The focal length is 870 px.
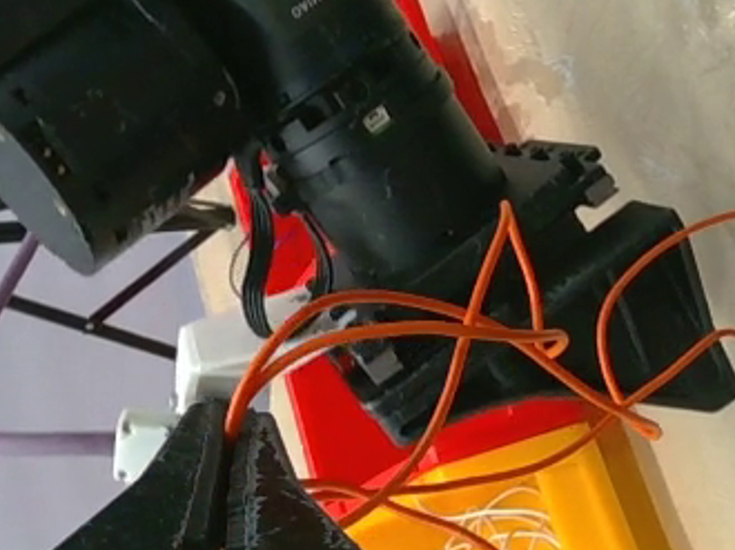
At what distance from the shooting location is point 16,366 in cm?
84.5

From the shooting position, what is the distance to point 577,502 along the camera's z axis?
37.1 centimetres

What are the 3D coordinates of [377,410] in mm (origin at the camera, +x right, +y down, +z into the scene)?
(2, 37, 238)

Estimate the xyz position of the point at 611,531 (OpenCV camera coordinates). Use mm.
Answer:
(100, 106, 366)

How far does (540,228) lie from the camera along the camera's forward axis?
24.5 cm

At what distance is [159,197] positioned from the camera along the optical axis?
20.9 cm

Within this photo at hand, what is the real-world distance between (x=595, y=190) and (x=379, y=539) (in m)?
0.177

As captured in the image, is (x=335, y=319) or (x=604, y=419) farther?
(x=604, y=419)

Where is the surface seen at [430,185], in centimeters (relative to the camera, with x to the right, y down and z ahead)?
(1.7, -2.5, 24.4)

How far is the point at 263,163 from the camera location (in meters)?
0.253

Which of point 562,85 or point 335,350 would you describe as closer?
point 335,350

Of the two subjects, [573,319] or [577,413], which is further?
[577,413]

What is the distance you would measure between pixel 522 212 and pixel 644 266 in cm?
4.0

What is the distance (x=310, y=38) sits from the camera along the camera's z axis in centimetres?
22.9

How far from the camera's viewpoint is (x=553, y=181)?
0.246 meters

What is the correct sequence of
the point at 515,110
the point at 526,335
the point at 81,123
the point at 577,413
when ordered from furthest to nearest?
the point at 515,110, the point at 577,413, the point at 526,335, the point at 81,123

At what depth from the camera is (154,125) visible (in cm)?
20.5

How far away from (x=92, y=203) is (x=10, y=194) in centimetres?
3.0

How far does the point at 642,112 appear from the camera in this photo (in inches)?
14.69

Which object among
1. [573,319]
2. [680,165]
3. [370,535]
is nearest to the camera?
[370,535]

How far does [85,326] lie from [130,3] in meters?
0.539

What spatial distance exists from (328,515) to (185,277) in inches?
34.44
